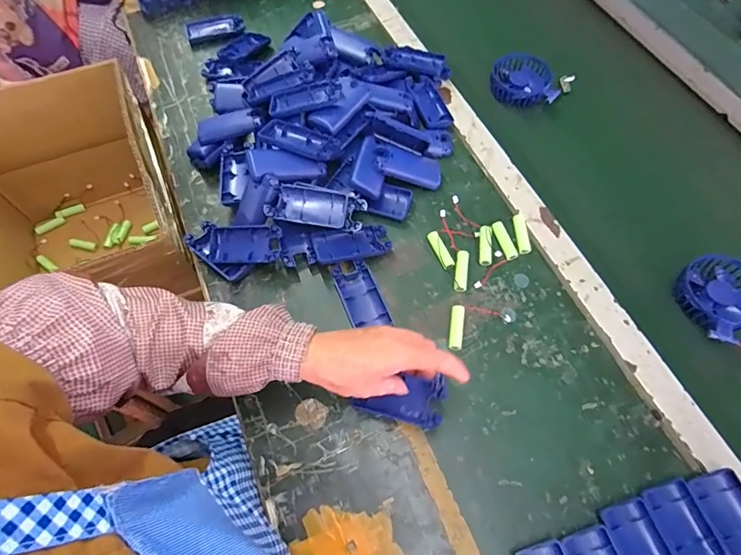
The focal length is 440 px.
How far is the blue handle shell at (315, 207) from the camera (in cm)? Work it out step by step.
Edges: (263, 208), (360, 224)
Real size ~ 11.9 cm
Size in pixels = sqrt((360 - 263)**2 + (224 - 208)**2) = 98 px
Depth = focal length * real size / size in pixels = 440 * 11.9 / 98 = 53.4 cm
